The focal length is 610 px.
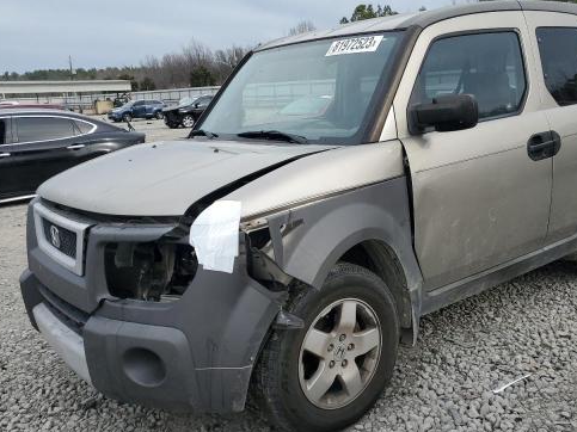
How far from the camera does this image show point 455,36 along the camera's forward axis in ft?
11.1

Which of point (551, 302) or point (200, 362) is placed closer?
point (200, 362)

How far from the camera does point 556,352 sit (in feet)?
11.4

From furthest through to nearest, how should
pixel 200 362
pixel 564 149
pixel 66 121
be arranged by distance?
1. pixel 66 121
2. pixel 564 149
3. pixel 200 362

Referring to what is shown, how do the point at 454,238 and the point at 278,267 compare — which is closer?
the point at 278,267

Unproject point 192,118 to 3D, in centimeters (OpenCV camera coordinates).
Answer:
(-473, -484, 3073)

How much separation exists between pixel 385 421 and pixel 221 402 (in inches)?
35.6

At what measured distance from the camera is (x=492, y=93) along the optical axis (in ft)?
11.6

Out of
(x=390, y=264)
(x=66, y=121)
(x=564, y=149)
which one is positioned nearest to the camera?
(x=390, y=264)

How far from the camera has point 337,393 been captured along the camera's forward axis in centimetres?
282

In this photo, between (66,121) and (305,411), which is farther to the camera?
(66,121)

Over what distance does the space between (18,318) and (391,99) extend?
330 cm

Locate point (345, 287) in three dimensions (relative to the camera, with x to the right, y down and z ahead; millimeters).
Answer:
(253, 313, 2666)

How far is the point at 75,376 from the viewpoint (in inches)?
143

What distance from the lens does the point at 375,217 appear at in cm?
279

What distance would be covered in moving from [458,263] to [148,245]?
1.68 meters

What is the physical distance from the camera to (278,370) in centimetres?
251

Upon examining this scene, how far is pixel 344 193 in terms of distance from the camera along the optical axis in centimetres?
271

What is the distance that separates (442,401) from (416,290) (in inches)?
22.9

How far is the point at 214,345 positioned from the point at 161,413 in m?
1.02

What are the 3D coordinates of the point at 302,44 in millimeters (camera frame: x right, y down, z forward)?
(93, -1080, 3859)

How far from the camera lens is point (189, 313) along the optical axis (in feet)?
7.77

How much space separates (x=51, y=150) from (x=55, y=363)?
262 inches
